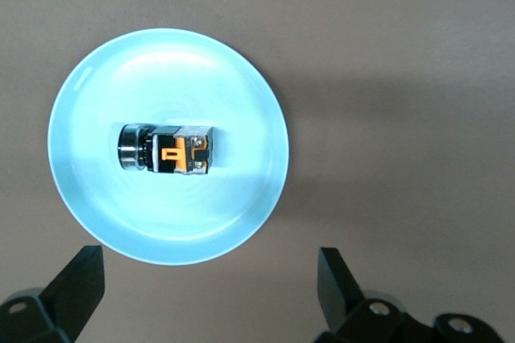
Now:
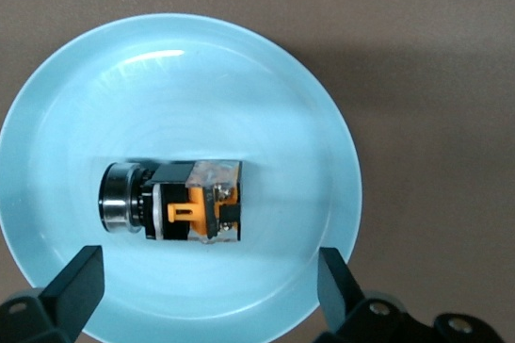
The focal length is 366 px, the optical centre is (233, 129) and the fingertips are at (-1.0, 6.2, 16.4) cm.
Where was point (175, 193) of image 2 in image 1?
[166, 141]
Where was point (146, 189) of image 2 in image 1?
[148, 138]
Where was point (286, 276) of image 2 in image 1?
[240, 209]
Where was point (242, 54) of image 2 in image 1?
[215, 57]
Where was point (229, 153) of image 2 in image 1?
[204, 121]
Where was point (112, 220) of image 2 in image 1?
[126, 160]
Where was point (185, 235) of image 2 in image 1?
[172, 169]
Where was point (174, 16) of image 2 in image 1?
[171, 30]
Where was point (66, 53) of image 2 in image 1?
[100, 51]
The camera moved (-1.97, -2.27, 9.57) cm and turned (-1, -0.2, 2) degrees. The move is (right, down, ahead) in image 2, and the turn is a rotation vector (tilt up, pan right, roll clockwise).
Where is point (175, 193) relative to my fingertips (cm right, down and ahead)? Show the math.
Match in image 1: (166, 141)
Lens distortion: small
Without the rotation = (166, 141) rotated by (1, 0.2, -2) degrees = (168, 137)
Parallax in y = 137 - 193 = -56 px
Pixels from centre = 137 - 129 = 8 px
Depth = (focal length · move down - pixels from centre · move ahead) / parallax = (366 · (-2.27) - 8 · 9.57) / (-56) = (-830.82 - 76.56) / (-56) = -907.38 / (-56) = 16.2 cm
Right of the camera = (x - centre x) · depth / focal length = (175 - 233) · 16.2 / 366 = -2.6 cm
Down from the camera = (y - centre y) · depth / focal length = (193 - 129) · 16.2 / 366 = 2.8 cm
Offset = (right, down, depth) - fingertips = (-2.6, 2.8, 16.2) - (-1.0, 6.2, 16.4) = (-1.6, -3.4, -0.2) cm
Between the fingers? no
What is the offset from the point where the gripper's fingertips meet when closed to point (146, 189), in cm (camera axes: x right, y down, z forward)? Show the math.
Match in image 1: (148, 138)
Lens distortion: small
Without the rotation = (148, 138) rotated by (1, 0.2, -2) degrees = (150, 135)
Parallax in y = 135 - 189 = -54 px
Pixels from centre = 135 - 129 = 6 px
Depth = (focal length · move down - pixels from centre · move ahead) / parallax = (366 · (-2.27) - 6 · 9.57) / (-54) = (-830.82 - 57.42) / (-54) = -888.24 / (-54) = 16.4 cm
Right of the camera = (x - centre x) · depth / focal length = (146 - 233) · 16.4 / 366 = -3.9 cm
Down from the camera = (y - centre y) · depth / focal length = (189 - 129) · 16.4 / 366 = 2.7 cm
Offset = (right, down, depth) - fingertips = (-3.9, 2.7, 16.4) - (-1.0, 6.2, 16.4) = (-2.9, -3.5, 0.0) cm
Between the fingers? no
